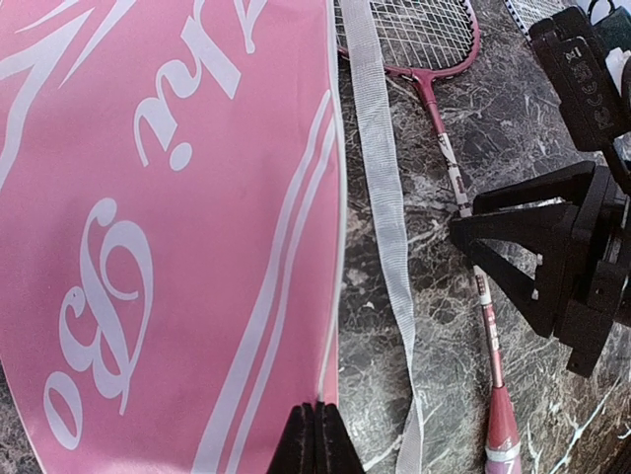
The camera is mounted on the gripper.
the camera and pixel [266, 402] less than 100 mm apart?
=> No
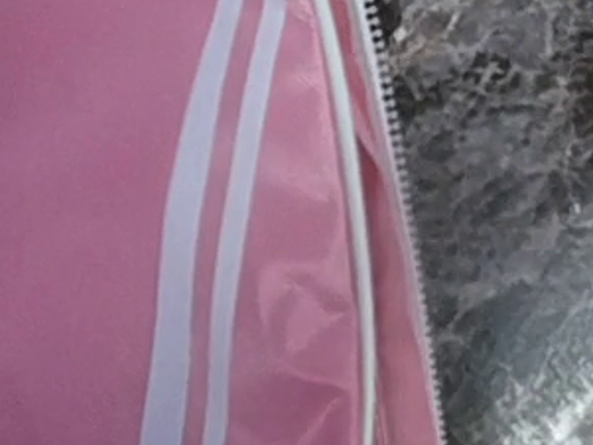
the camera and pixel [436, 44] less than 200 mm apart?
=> Yes
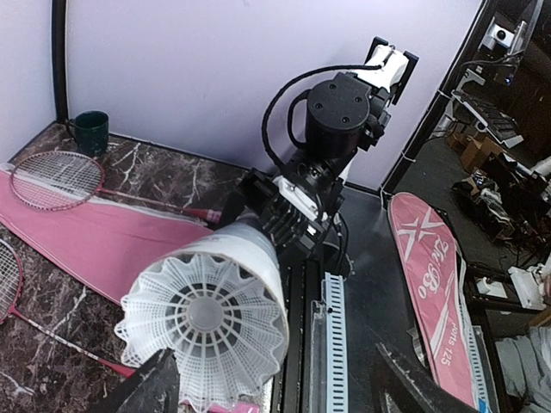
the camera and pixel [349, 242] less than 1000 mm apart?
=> Yes
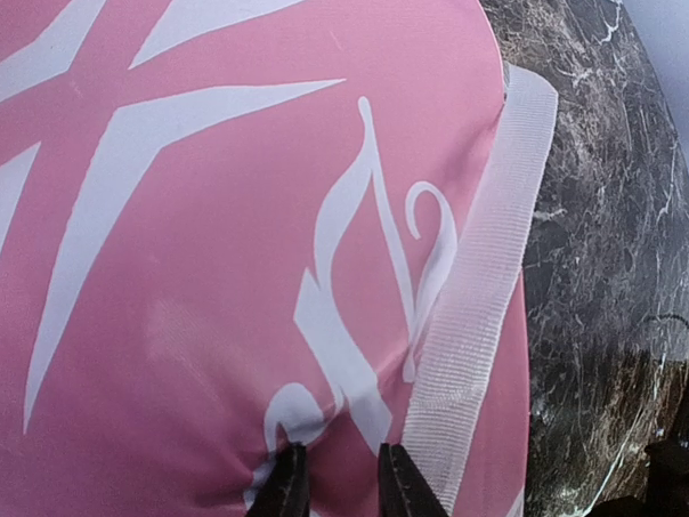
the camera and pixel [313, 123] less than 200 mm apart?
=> Yes
